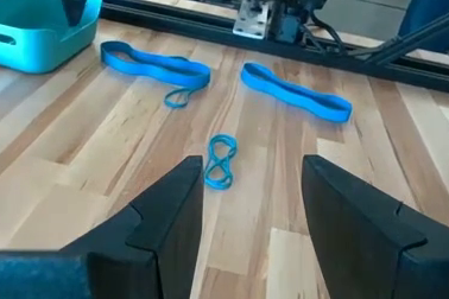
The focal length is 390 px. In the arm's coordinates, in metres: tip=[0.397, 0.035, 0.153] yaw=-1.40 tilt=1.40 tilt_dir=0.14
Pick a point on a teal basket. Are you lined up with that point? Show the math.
Teal basket: at (27, 39)
Spot straight below the gripper: below the picture
Gap right in the picture ≈ -0.205 m
Gap up in the picture ≈ 0.304 m
Picture right, in the arm's axes = (cos(yaw), sin(yaw)) = (cos(-1.40), sin(-1.40)) = (0.170, -0.985)
Picture up, in the arm's axes = (-sin(yaw), cos(yaw)) = (0.985, 0.170)
Move = gap right × picture right + gap up × picture up = -0.205 × (0.170, -0.985) + 0.304 × (0.985, 0.170) = (0.265, 0.254) m
Goal = tip + move = (0.397, 0.035) + (0.265, 0.254) = (0.662, 0.289) m
Distance to move = √(0.265² + 0.254²) = 0.367 m
Lined up (within 0.02 m)? 0.367 ≥ 0.02, so no
